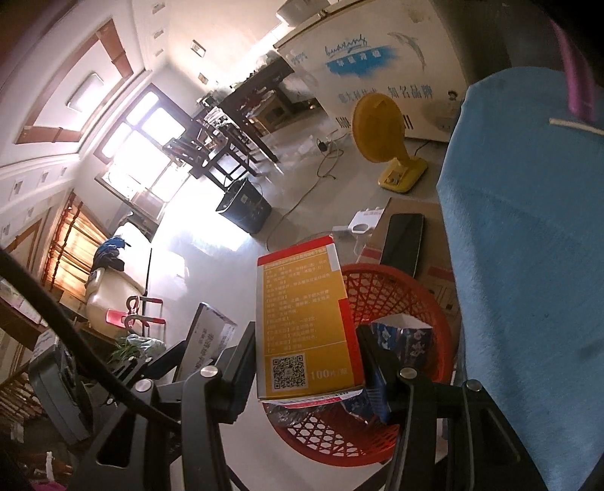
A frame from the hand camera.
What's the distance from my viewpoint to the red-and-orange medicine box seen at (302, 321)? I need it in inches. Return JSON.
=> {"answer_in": 4.0}
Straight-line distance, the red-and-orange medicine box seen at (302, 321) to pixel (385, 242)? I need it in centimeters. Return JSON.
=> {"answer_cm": 35.1}
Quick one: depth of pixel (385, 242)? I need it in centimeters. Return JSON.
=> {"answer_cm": 41.2}
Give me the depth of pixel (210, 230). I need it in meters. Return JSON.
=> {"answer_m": 2.129}
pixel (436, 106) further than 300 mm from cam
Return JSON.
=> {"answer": true}
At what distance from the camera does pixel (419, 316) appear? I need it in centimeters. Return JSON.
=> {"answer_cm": 24.3}
